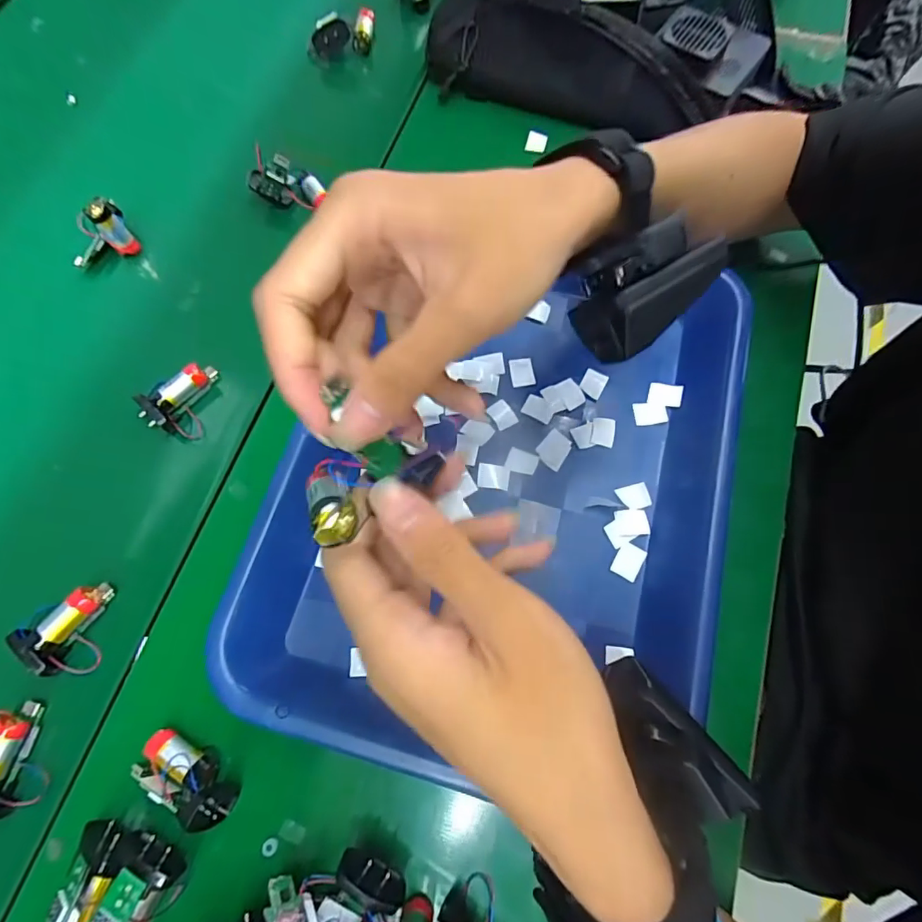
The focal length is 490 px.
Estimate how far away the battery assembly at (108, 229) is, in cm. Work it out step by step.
Edge pixels: (92, 199), (92, 264)
Physical span ≈ 4.7 cm
Apparent span = 264 - 199 = 65 px
Distance = focal length × physical span / apparent span = 490 × 4.7 / 65 = 35.4 cm
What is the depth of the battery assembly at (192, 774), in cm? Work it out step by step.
Edge pixels: (144, 743), (227, 816)
Physical span ≈ 5.7 cm
Apparent span = √((227 - 144)² + (816 - 743)²) = 111 px
Distance = focal length × physical span / apparent span = 490 × 5.7 / 111 = 25.2 cm
